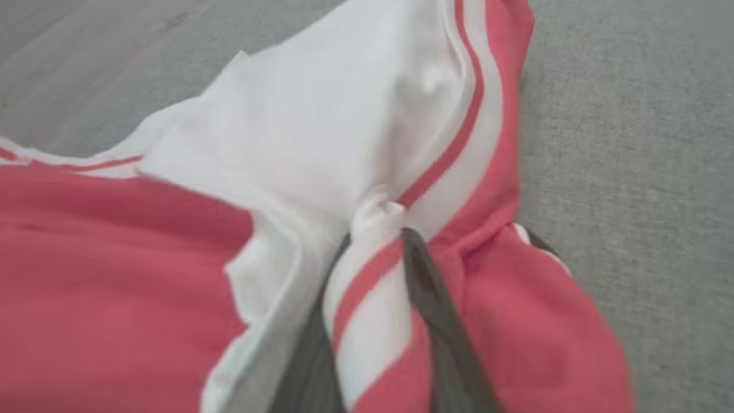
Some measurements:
Could you tell me how far apart the surface at (705, 296) and the surface at (706, 48) really are (cm)? Reply in plain English. -> Straight-line distance, the surface at (705, 296) to the surface at (706, 48): 12.8 centimetres.
Range to the surface at (696, 348) (cm)? Answer in a sentence. -> The surface at (696, 348) appears at a camera distance of 9.5 centimetres.
distance from camera to the surface at (705, 296) (cm)? Answer in a sentence. -> The distance between the lens and the surface at (705, 296) is 10.2 centimetres.
Would the surface at (706, 45) be farther from the viewpoint than the surface at (698, 184)? (yes/no) -> Yes
Quick one: how much further out is the surface at (589, 40) than the surface at (593, 256) (cm)? Answer in a sentence. -> The distance from the camera to the surface at (589, 40) exceeds that to the surface at (593, 256) by 6.0 centimetres.
More than 28 centimetres between the camera and the surface at (706, 48)? (yes/no) -> No
distance the surface at (589, 40) and the surface at (698, 184)
(Unit: cm) Answer in a sentence. -> The surface at (589, 40) and the surface at (698, 184) sit about 8.2 centimetres from each other.
